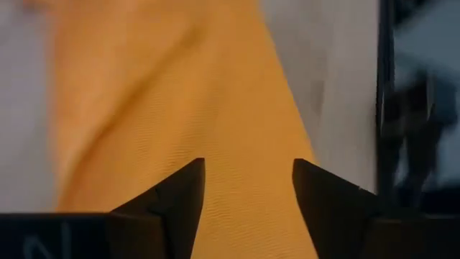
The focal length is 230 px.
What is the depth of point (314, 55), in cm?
23.9
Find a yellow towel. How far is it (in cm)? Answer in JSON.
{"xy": [169, 89], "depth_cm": 19.0}
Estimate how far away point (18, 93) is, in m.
0.167
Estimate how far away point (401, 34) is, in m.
0.276
